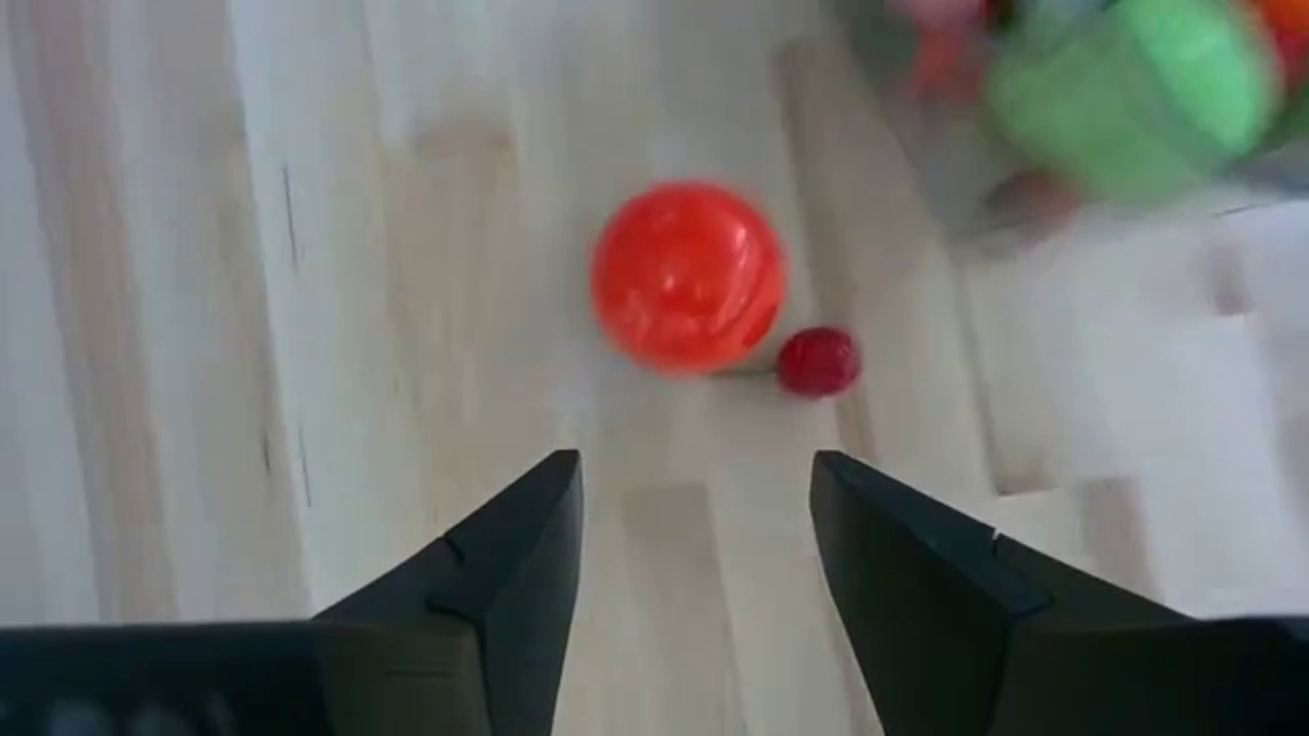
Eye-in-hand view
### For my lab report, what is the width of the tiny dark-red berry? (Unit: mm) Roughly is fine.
24 millimeters

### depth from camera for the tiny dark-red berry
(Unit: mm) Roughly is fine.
193 millimeters

